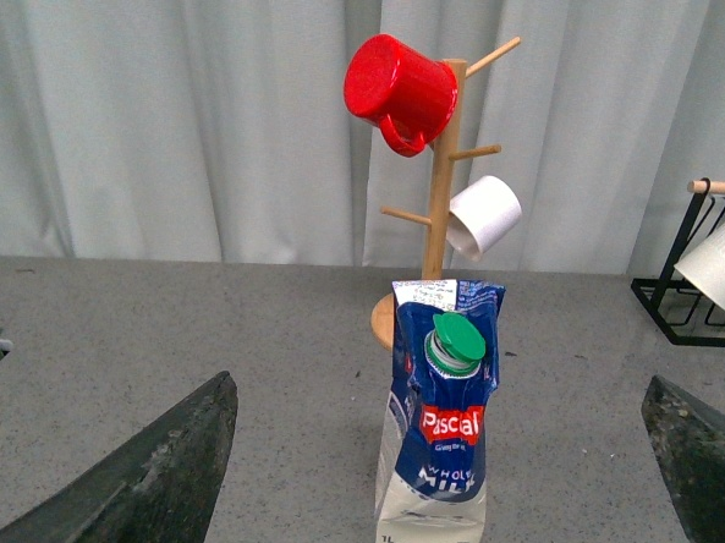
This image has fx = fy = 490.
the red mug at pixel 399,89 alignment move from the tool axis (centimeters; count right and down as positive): [-0.3, -2.0]
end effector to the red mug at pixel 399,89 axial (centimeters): 32.8
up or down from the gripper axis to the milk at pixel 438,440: down
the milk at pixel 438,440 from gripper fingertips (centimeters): 16.1
